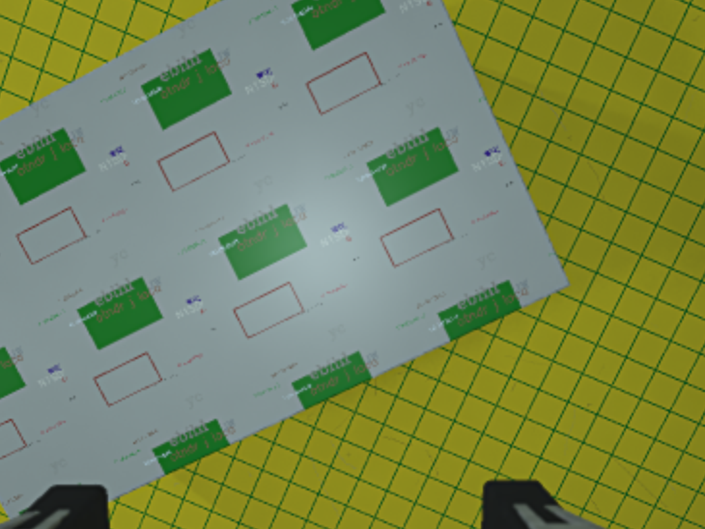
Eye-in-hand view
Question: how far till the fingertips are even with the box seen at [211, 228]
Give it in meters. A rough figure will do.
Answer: About 0.07m.

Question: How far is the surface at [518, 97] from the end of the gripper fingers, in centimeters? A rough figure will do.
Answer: About 21cm.

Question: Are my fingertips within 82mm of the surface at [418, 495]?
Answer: No.

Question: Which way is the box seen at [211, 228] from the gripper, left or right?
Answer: Left.

